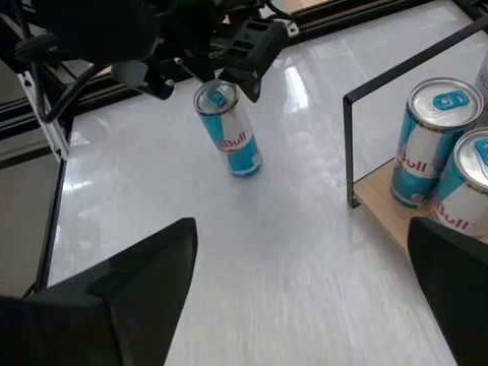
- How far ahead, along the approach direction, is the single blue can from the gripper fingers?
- 10.9 inches
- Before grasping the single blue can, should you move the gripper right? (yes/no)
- No
